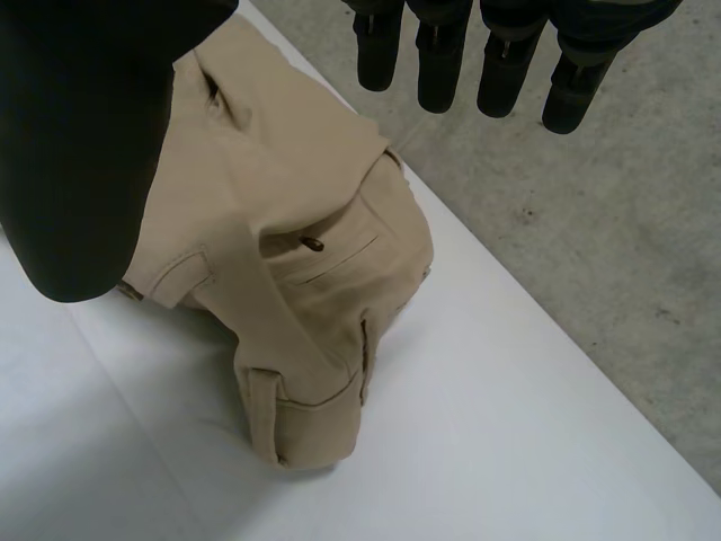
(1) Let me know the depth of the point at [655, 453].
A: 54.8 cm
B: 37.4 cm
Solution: A
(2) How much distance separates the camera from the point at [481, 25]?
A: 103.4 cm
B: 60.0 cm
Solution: B
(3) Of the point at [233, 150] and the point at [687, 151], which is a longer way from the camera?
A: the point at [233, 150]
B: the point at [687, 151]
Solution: B
